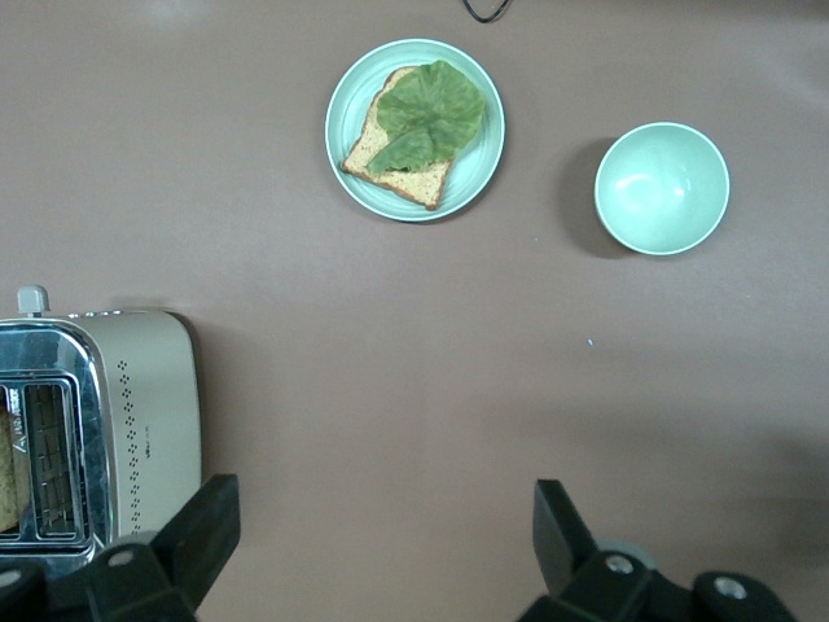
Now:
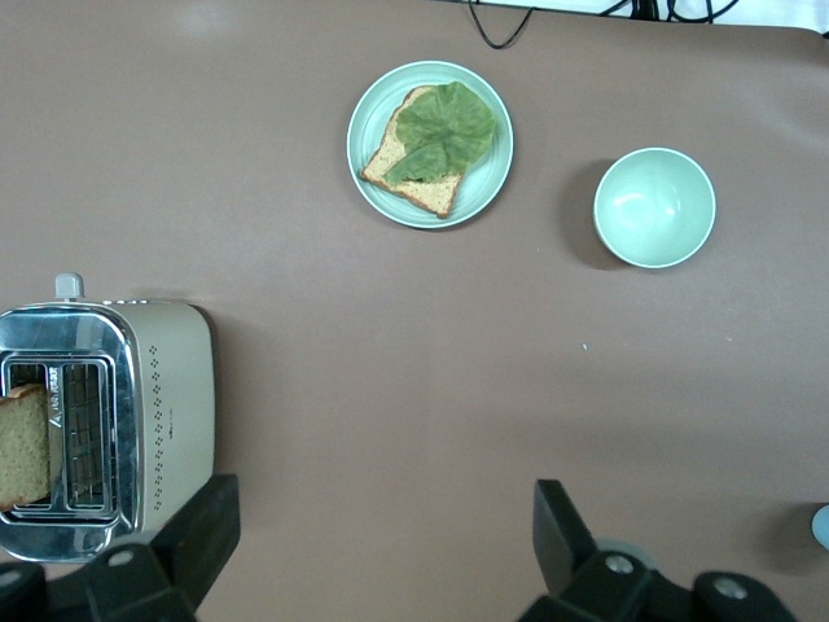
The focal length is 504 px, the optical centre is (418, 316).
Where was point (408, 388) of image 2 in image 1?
[402, 392]
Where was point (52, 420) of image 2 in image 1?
[16, 445]
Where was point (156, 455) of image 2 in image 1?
[130, 477]
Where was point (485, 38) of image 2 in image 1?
[470, 11]
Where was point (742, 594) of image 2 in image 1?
on the gripper
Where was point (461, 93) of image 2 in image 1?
[446, 73]
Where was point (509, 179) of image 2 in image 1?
[502, 164]
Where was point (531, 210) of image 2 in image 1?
[527, 197]
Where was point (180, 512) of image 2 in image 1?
on the gripper
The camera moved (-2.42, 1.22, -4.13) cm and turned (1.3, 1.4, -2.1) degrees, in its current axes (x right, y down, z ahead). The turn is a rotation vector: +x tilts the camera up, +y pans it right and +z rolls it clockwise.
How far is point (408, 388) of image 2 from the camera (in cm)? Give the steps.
Match in image 1: (402, 392)
Lens distortion: small
Without the rotation = (402, 392) rotated by (-1.3, -1.4, 2.1) degrees = (387, 403)
Parallax in x = 387 - 408 = -21 px
Pixels from centre = 387 - 418 = -31 px
Depth = (focal length * move right - pixels from centre * move ahead) / parallax = (504 * (-2.42) - (-31) * (-4.13)) / (-21) = (-1219.68 - 128.03) / (-21) = -1347.71 / (-21) = 64.2 cm
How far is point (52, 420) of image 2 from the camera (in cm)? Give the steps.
Match in image 1: (16, 445)
Lens distortion: small
Without the rotation = (16, 445) rotated by (-1.3, -1.4, 2.1) degrees = (-12, 445)
Parallax in x = -12 - 52 = -64 px
Pixels from centre = -12 - 418 = -430 px
Depth = (focal length * move right - pixels from centre * move ahead) / parallax = (504 * (-2.42) - (-430) * (-4.13)) / (-64) = (-1219.68 - 1775.9) / (-64) = -2995.58 / (-64) = 46.8 cm
